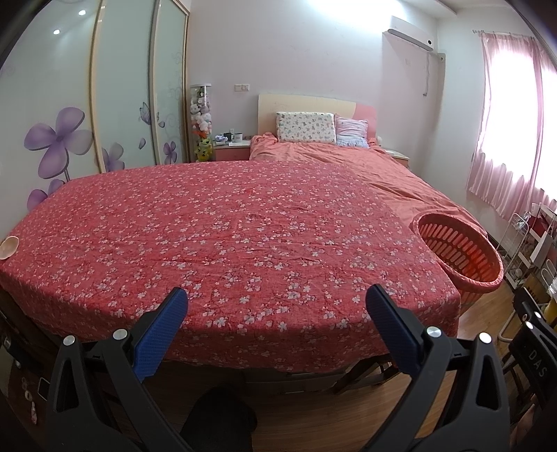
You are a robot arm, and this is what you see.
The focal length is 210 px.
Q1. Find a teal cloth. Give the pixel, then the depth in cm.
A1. not in view

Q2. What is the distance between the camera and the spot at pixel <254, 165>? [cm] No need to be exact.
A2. roughly 63 cm

